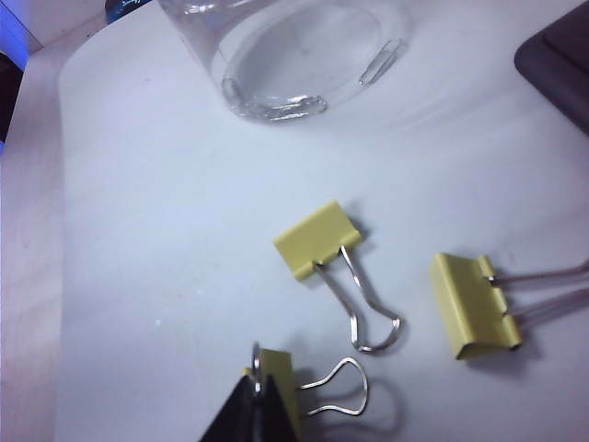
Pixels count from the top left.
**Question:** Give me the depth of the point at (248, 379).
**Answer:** 9.2 cm

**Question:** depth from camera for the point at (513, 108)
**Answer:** 14.7 cm

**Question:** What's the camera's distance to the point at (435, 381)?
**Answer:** 10.7 cm

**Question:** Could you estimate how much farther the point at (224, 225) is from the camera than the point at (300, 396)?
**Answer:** 4.8 cm

